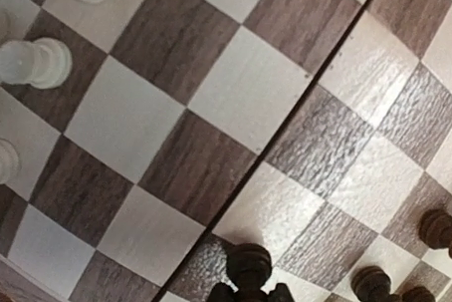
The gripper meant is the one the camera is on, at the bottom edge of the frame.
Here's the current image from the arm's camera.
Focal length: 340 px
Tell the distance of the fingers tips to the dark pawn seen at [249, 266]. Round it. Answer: about 1 cm
